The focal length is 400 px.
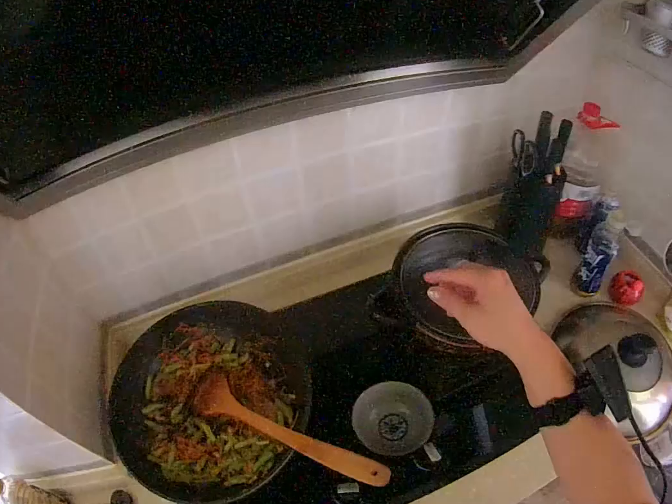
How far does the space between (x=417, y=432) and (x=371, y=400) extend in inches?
3.38

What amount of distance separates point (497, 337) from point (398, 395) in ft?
0.871

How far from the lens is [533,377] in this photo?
314mm

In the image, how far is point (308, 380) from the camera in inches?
23.26

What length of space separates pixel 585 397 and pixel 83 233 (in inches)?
27.61

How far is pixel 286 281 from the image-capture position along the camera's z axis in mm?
747

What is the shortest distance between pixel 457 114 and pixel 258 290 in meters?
0.496

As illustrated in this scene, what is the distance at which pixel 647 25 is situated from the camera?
440mm

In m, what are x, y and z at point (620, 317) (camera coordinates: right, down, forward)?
(0.562, 0.135, 0.636)

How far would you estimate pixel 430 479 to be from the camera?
1.675ft

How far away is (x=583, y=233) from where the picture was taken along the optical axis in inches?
27.55

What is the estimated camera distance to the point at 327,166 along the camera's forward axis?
68.0 cm

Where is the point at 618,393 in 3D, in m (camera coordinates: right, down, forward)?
(0.241, 0.125, 0.264)

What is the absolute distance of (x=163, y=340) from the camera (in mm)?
627

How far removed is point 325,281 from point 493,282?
1.365 ft

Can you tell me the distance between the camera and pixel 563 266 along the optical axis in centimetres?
72.3

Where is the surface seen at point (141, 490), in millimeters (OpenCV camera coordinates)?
(-332, 379, 502)

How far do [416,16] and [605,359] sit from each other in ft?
1.738
